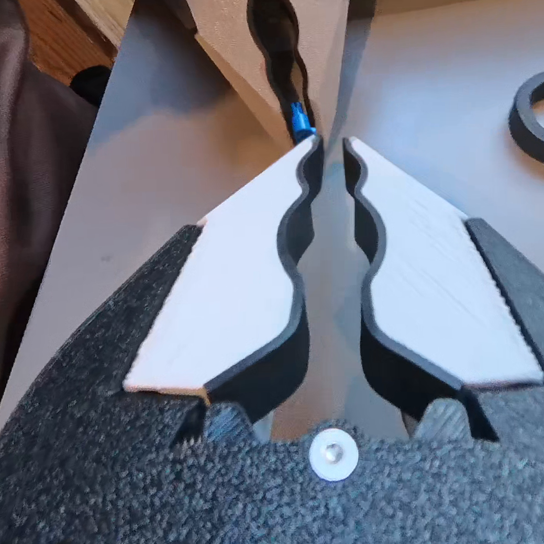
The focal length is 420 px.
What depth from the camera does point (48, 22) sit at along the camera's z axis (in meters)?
0.70

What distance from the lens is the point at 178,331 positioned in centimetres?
7.8

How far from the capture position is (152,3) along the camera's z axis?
0.26 metres

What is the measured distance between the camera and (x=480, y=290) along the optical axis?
77 mm

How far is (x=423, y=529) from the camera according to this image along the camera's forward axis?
50mm

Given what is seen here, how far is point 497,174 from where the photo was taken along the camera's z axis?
0.16 m

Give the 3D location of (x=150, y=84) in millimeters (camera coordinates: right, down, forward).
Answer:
(-68, -109, 236)

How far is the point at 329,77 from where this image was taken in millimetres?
161

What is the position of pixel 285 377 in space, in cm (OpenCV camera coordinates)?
(0.3, 1.6, 7.7)

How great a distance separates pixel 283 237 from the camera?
93mm

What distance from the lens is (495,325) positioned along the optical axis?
0.234ft

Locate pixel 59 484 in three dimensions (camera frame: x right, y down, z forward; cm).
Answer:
(-2.5, 2.4, 6.4)
